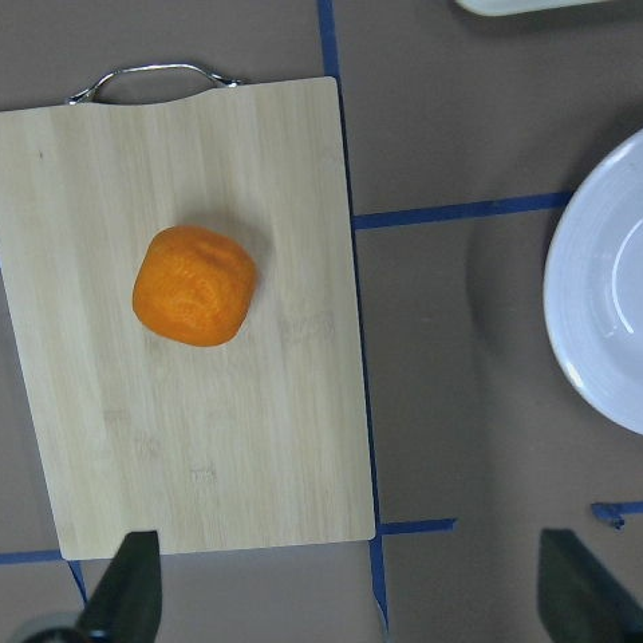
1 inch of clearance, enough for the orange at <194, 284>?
No
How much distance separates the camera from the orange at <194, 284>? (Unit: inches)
14.4
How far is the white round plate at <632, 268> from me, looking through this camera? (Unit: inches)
16.5
